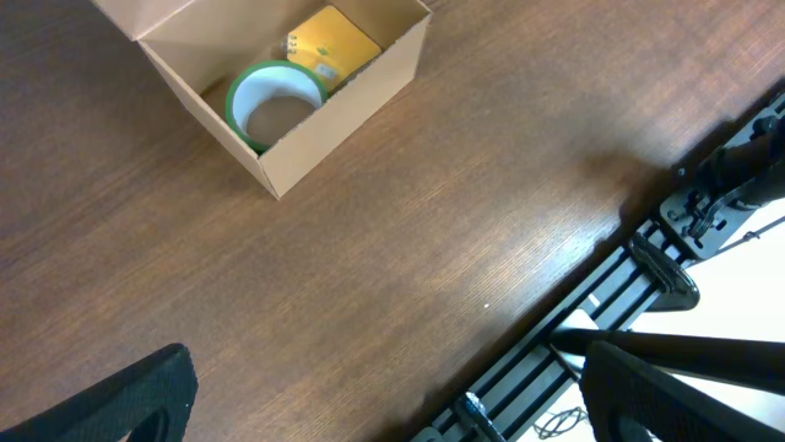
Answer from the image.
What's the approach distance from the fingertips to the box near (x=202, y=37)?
About 303 mm.

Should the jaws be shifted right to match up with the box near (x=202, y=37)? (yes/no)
No

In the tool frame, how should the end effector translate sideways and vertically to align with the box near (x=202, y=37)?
Left by 164 mm, then up by 65 mm.

